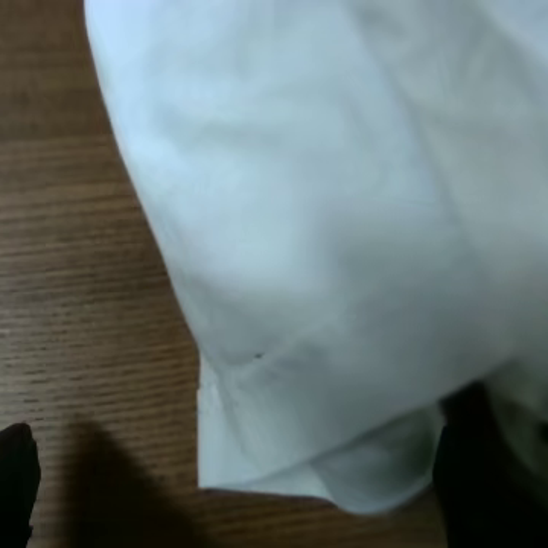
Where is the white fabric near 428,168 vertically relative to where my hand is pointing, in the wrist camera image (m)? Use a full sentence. In the gripper frame, the vertical correction needed to align with the white fabric near 428,168 is 0.038 m up.
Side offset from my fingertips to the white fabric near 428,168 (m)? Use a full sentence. The arm's lateral step to align the jaws with the white fabric near 428,168 is 0.054 m to the right.
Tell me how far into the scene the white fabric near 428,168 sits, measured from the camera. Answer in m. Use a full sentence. In this image, the depth of the white fabric near 428,168 is roughly 0.139 m.
